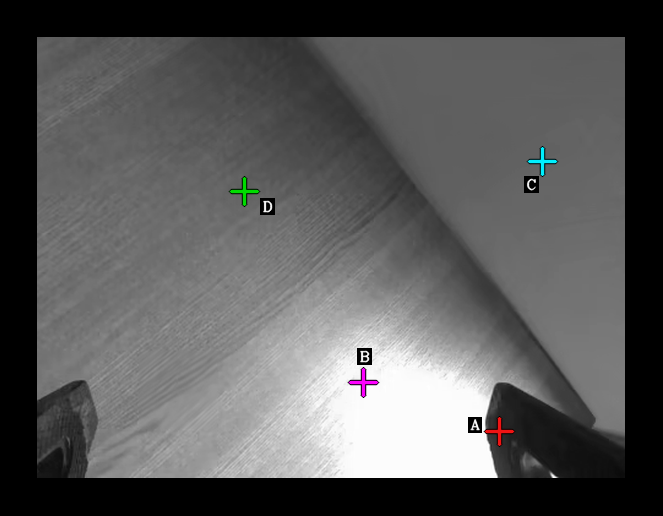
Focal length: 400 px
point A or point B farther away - point B
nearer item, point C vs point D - point C
